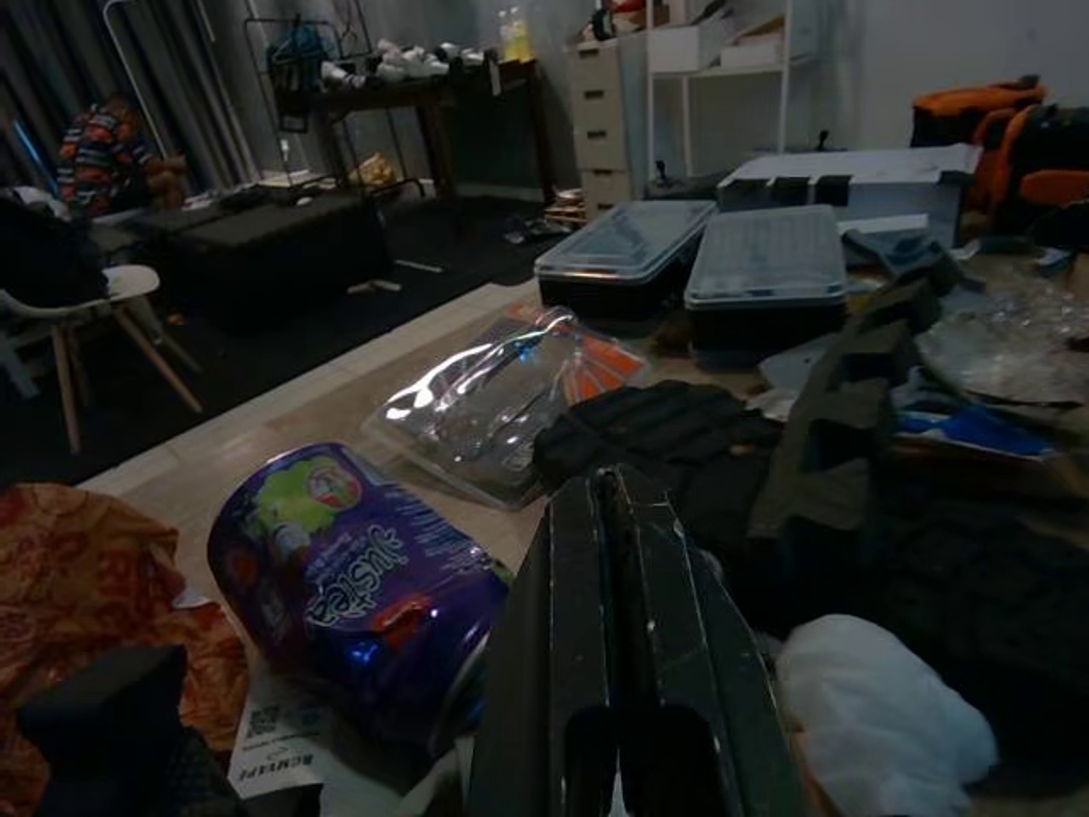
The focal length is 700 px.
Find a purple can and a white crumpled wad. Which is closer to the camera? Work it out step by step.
Purple can: at (349, 581), depth ~ 20.5 cm
White crumpled wad: at (877, 698), depth ~ 15.7 cm
Comparison: 15.7 < 20.5
Closer to the camera: white crumpled wad
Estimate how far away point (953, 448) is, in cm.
26.0
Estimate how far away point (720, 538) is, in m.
0.22
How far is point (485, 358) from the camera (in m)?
0.38
